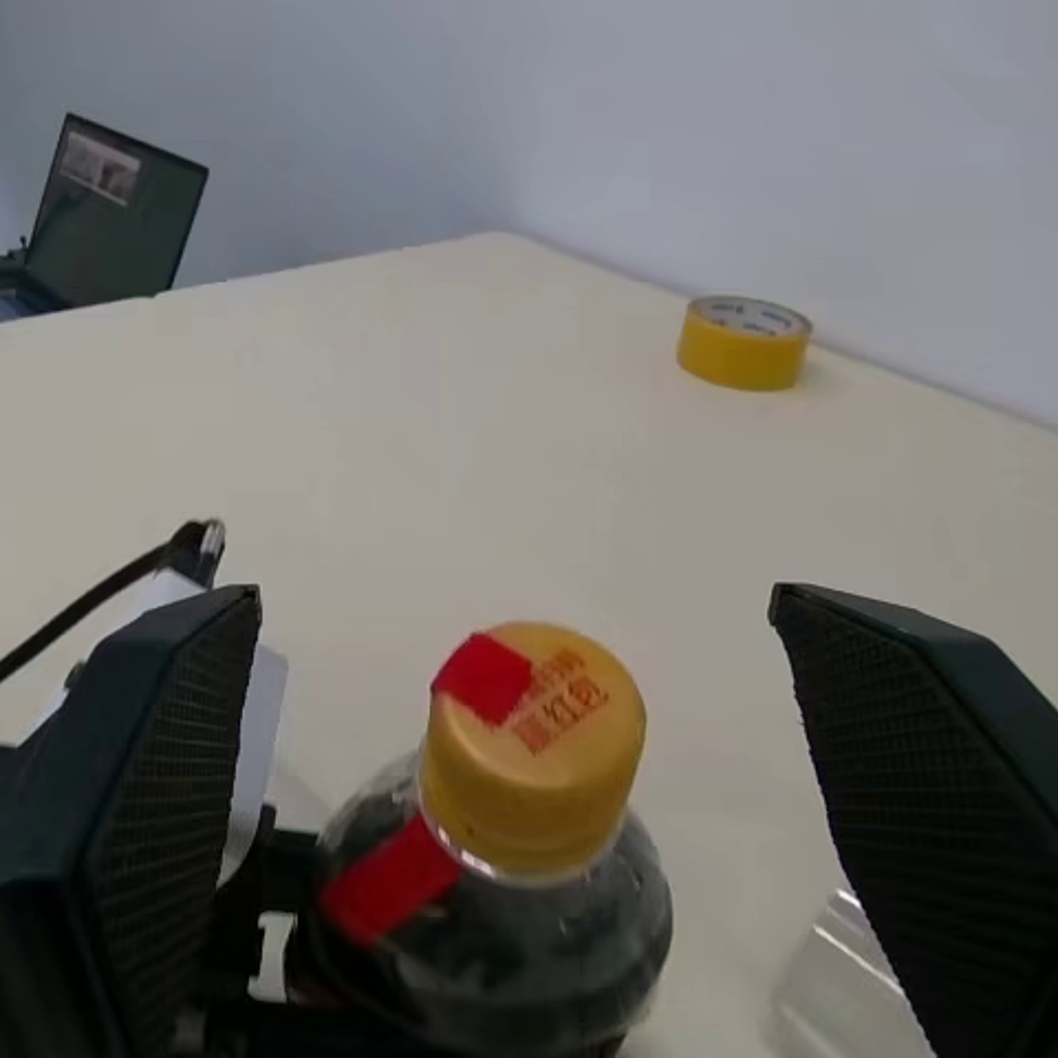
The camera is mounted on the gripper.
(1) Is the red label strip @ x=486, y=673's width under 1.1 in?
Solution: Yes
